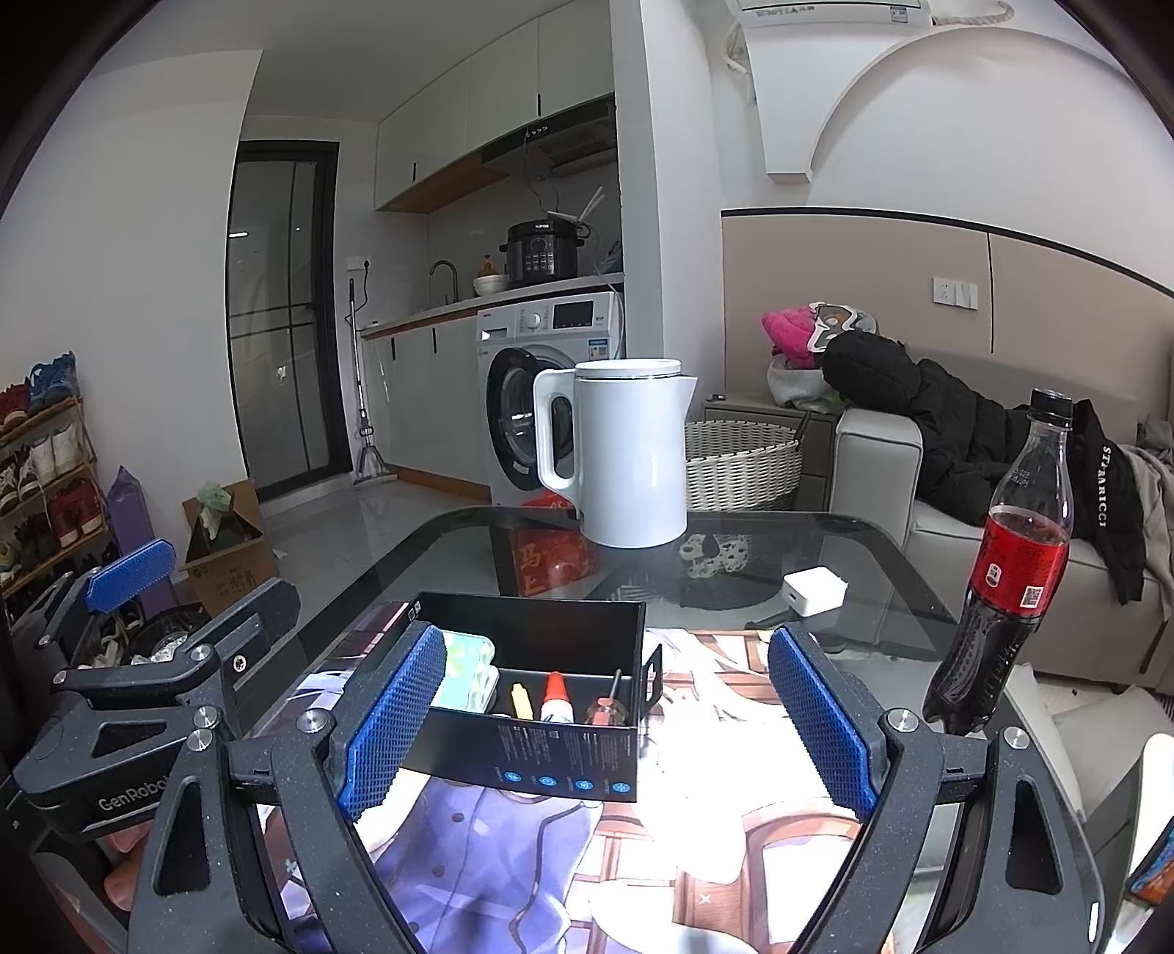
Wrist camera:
- In the camera image, which way should you not move to go from the small white charger block @ (813, 591) toward the small screwdriver @ (605, 710), right or left?
- right
- Which would be easier to squeeze onto a nearly full shelf, the small white charger block @ (813, 591) or the white kettle @ (625, 488)?
- the small white charger block
- Measured horizontally, which side edge of the photo is a longer distance from the small white charger block @ (813, 591): left or right?
- left
- After exchanging the positions of the small screwdriver @ (605, 710) and the small white charger block @ (813, 591), would the camera see the small white charger block @ (813, 591) as the more distant of the two?
- no
